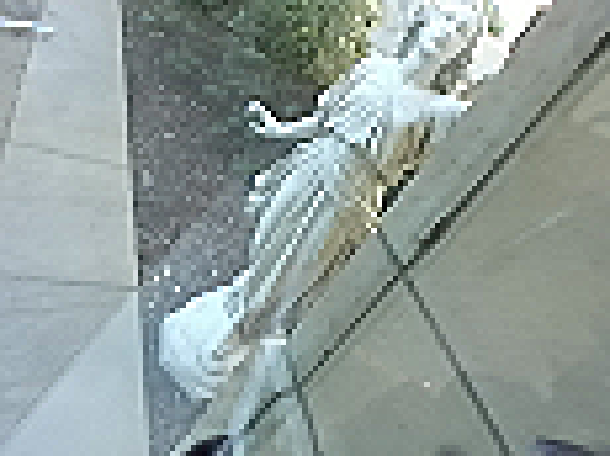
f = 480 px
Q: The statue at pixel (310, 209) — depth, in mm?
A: From the viewpoint of this photo, the statue at pixel (310, 209) is 1108 mm away.
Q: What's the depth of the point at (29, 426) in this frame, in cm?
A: The point at (29, 426) lies at roughly 126.3 cm from the camera.
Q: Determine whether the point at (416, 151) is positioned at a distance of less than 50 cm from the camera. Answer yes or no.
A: No.
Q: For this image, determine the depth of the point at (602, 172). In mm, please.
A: The point at (602, 172) lies at roughly 420 mm from the camera.
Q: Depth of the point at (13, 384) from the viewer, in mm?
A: Relative to the camera, the point at (13, 384) sits at a depth of 1188 mm.
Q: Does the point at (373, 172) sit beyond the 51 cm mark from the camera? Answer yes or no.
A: Yes.
